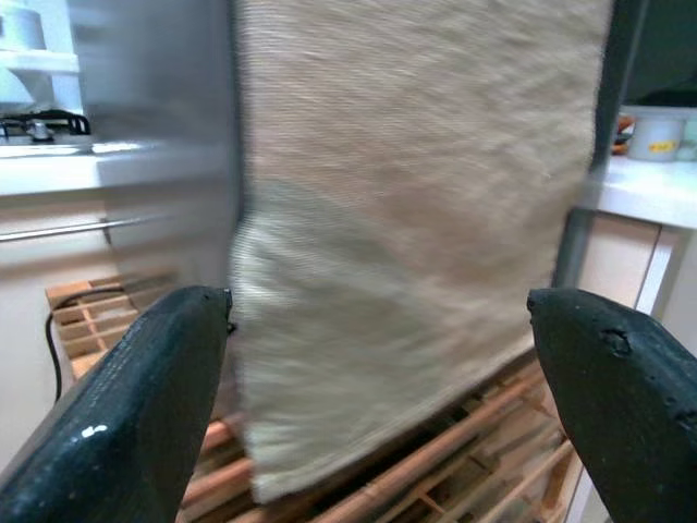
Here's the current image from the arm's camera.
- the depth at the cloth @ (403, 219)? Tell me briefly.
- Around 26.2 centimeters.
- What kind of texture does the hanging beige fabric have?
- A woven, ribbed texture
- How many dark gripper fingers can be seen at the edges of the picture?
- Two
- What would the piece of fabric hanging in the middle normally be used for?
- Drying or wiping things
